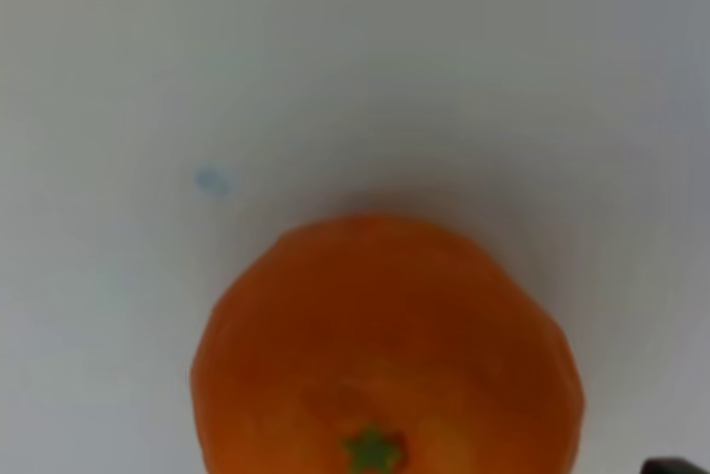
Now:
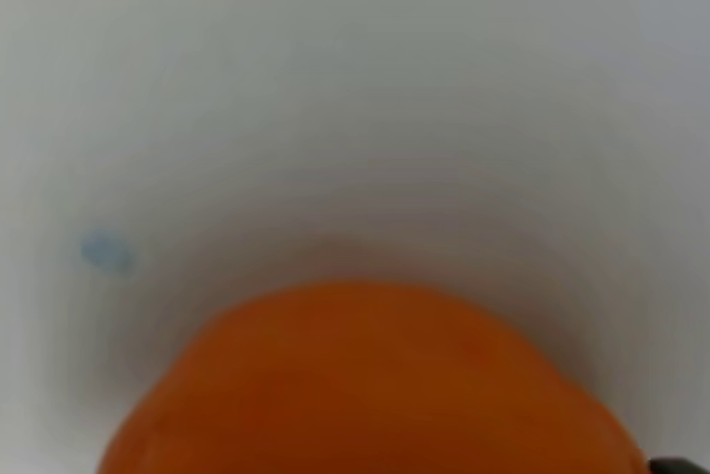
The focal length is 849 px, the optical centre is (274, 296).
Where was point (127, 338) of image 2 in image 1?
[211, 246]
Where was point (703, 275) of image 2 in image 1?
[607, 253]
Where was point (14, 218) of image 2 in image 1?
[149, 151]
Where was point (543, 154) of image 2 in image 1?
[509, 156]
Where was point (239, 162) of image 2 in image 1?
[307, 133]
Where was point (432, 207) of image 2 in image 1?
[431, 182]
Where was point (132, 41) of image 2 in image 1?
[249, 44]
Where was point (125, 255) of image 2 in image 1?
[219, 187]
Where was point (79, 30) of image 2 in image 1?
[217, 32]
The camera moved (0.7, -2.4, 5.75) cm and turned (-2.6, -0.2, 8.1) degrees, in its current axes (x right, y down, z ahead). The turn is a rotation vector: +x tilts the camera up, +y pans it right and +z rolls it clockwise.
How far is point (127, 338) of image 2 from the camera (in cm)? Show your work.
In image 1: (211, 246)
Lens distortion: small
Without the rotation = (211, 246) rotated by (2.6, 0.2, -8.1) degrees = (205, 217)
Parallax in y = 217 - 338 = -121 px
Pixels from centre = 217 - 296 = -79 px
Depth = (focal length · move down - pixels from centre · move ahead) / parallax = (849 · (-2.4) - (-79) · 5.75) / (-121) = (-2037.6 - (-454.25)) / (-121) = -1583.35 / (-121) = 13.1 cm
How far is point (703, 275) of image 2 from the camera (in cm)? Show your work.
In image 1: (607, 253)
Lens distortion: small
Without the rotation = (607, 253) rotated by (2.6, 0.2, -8.1) degrees = (600, 167)
Parallax in y = 167 - 275 = -108 px
Pixels from centre = 167 - 296 = -129 px
Depth = (focal length · move down - pixels from centre · move ahead) / parallax = (849 · (-2.4) - (-129) · 5.75) / (-108) = (-2037.6 - (-741.75)) / (-108) = -1295.85 / (-108) = 12.0 cm
